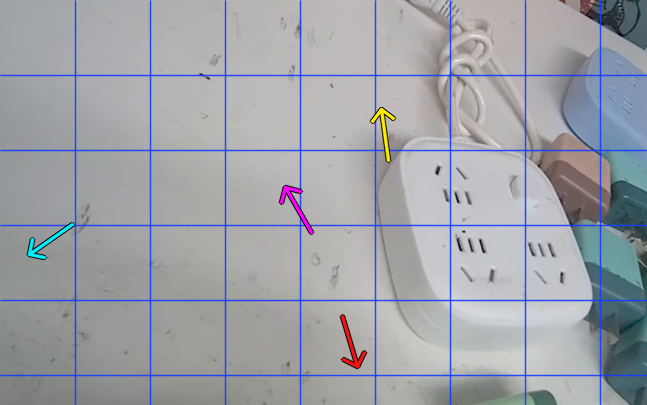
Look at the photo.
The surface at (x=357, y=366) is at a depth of 22.9 cm.
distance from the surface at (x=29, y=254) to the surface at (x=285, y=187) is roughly 10.1 cm
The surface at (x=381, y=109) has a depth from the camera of 32.4 cm.
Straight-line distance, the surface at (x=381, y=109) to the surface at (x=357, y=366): 14.8 cm.
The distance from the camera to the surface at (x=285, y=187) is 26.8 cm.
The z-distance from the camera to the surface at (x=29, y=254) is 21.7 cm.
